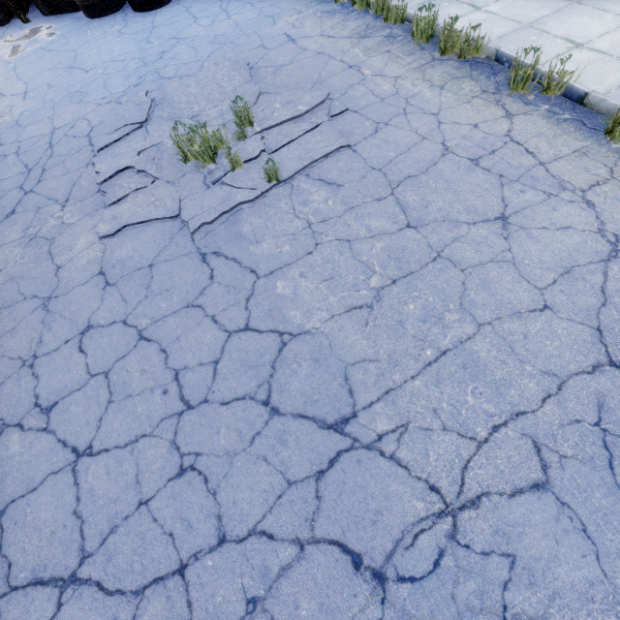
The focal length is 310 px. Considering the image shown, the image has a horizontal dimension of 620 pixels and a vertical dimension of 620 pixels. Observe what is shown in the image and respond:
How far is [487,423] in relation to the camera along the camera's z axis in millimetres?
2277

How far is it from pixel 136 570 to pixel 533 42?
779 centimetres

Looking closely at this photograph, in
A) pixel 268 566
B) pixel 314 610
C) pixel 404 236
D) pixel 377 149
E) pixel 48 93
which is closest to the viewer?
pixel 314 610

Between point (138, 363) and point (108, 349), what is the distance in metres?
0.41

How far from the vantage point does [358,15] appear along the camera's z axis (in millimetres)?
5996

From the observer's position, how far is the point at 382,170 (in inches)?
148

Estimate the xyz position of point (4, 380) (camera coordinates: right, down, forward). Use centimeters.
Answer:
(-308, 71, 312)

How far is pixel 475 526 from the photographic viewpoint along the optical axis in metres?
2.00

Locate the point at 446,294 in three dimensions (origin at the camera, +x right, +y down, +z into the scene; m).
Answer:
(1.24, -0.14, 2.83)

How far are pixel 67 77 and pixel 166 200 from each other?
558cm

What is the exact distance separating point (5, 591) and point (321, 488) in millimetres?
2384

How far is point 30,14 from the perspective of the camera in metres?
9.71

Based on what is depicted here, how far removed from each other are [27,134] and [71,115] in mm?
835

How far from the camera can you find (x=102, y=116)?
18.3 ft

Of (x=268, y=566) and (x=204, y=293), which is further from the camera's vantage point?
(x=204, y=293)

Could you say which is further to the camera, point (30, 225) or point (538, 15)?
point (538, 15)

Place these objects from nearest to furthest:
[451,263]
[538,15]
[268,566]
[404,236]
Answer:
[268,566]
[451,263]
[404,236]
[538,15]

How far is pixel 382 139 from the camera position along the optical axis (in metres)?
4.07

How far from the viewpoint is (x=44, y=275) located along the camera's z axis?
3.78m

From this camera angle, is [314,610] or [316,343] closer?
[314,610]

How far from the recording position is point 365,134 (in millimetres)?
4168

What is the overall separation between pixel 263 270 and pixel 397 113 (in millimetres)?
3025

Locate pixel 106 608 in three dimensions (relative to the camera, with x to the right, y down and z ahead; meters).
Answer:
(-1.37, 2.01, 2.09)
